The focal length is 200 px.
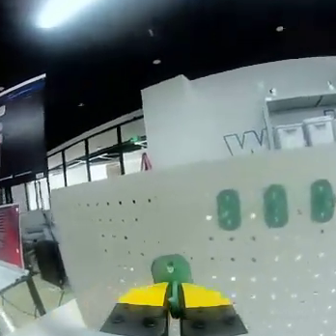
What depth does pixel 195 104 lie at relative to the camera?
9.272 feet

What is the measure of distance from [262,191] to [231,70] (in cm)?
289.1

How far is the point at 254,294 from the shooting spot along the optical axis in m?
0.193

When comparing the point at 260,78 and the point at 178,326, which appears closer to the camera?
the point at 178,326

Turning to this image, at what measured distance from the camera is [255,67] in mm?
2422

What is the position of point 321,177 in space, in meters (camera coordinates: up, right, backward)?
(-0.005, 0.154, -0.165)

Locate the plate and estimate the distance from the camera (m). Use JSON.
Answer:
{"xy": [305, 269], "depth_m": 0.167}

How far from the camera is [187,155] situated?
9.192 feet

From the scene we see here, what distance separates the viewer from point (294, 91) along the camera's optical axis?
2.198 metres

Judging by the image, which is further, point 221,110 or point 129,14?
point 221,110

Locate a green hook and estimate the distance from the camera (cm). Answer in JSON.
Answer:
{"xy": [170, 269], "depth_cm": 11.8}

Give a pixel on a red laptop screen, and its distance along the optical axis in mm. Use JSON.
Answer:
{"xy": [5, 236], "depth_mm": 567}

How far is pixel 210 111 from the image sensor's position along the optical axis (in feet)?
8.991

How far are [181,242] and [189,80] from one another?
3013 millimetres

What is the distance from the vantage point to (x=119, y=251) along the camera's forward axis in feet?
0.952

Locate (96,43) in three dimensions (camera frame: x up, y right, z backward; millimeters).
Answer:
(1445, -808, -1939)

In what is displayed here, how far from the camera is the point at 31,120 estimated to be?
0.530m

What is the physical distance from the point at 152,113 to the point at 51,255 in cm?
241.6

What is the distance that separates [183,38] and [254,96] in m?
1.184

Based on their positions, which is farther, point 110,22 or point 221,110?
point 221,110
